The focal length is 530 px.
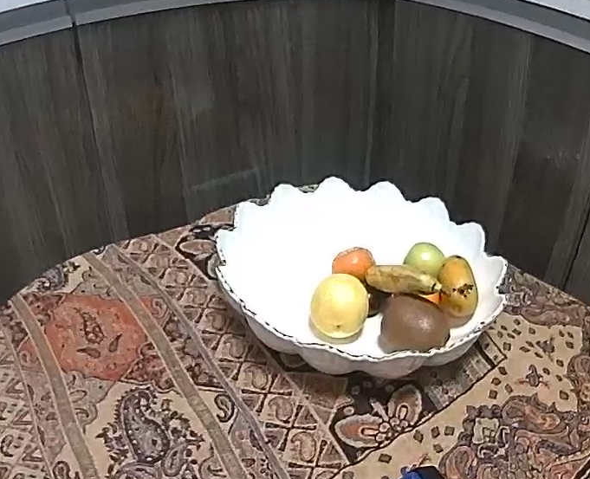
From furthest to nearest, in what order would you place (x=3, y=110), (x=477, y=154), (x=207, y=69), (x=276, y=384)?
(x=477, y=154) > (x=207, y=69) > (x=3, y=110) > (x=276, y=384)

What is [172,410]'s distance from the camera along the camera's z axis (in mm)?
414

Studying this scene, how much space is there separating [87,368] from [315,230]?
0.963 feet

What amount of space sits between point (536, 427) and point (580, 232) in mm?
281

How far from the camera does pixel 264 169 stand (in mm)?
769

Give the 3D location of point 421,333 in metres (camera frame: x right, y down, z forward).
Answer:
(0.110, 0.077, 0.446)

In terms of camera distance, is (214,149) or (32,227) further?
(214,149)

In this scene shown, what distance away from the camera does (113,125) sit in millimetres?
600

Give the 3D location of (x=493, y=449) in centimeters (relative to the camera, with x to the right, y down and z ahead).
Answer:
(17.1, 16.4, 39.5)

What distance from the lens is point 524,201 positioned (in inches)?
25.54

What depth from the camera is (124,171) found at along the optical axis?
2.089 ft

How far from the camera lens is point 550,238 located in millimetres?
629

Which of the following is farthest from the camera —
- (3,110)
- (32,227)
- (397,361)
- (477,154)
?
(477,154)

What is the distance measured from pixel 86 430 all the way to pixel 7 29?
413 mm

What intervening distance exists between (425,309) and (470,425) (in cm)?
10.7

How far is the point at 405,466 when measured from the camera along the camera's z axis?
0.382m

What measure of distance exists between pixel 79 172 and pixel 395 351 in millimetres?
413

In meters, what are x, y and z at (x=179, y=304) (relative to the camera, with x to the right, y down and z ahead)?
(-0.117, 0.066, 0.531)

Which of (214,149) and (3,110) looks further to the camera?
(214,149)

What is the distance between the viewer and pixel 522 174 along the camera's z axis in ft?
2.095

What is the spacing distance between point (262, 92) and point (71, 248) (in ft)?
1.073

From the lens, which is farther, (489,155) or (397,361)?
(489,155)

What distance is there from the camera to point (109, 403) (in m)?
0.413
